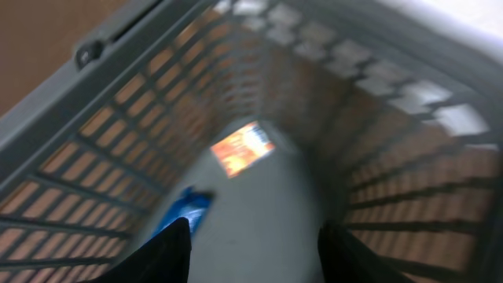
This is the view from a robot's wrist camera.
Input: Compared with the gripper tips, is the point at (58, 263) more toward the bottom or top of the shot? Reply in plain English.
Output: The point at (58, 263) is closer to the bottom edge than the gripper tips.
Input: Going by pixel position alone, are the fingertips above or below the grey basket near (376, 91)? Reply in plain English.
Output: In the picture, the fingertips are below the grey basket near (376, 91).
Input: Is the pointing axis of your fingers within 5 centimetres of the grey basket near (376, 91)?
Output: no
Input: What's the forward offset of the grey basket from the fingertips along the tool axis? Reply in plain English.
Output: The grey basket lies ahead of the gripper tips, along the gripper axis, by 16.1 centimetres.
